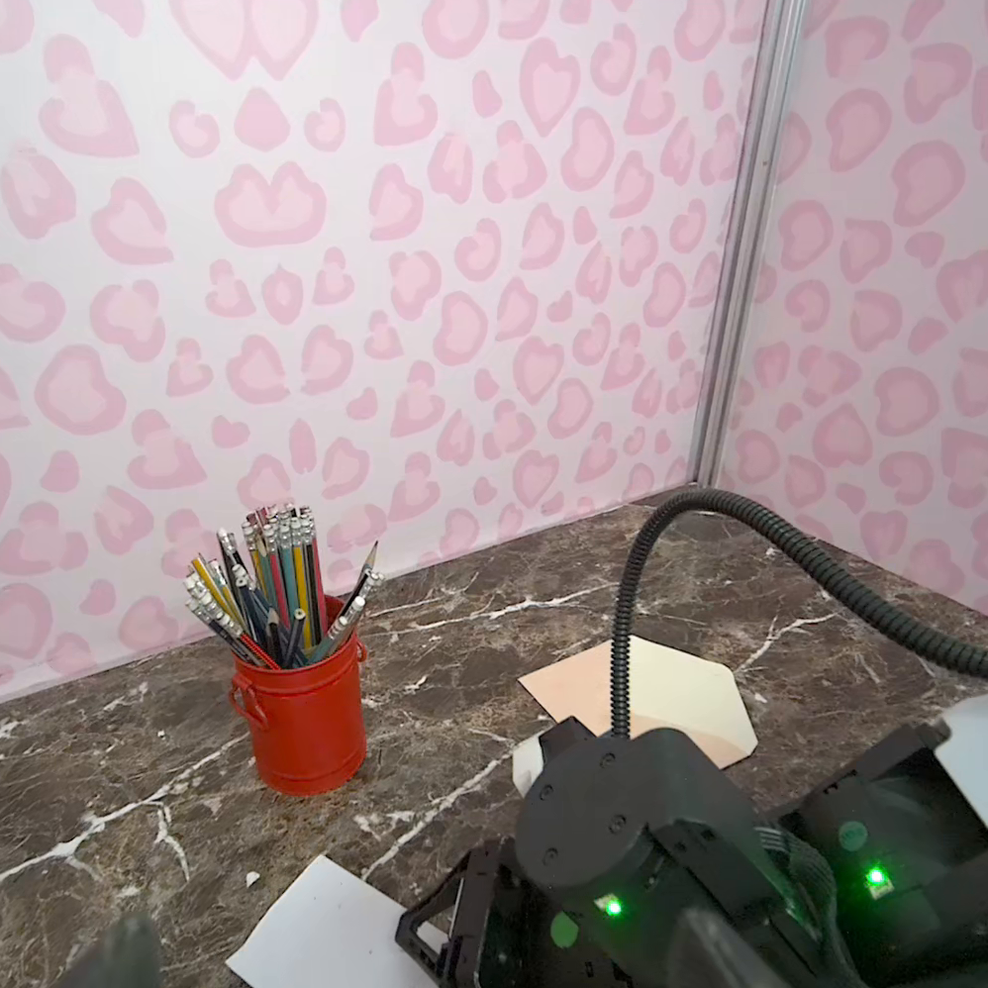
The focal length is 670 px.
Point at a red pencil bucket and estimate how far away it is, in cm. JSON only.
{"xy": [301, 709], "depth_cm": 47.5}
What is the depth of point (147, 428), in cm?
62.3
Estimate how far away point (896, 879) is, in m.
0.208
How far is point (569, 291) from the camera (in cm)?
78.2
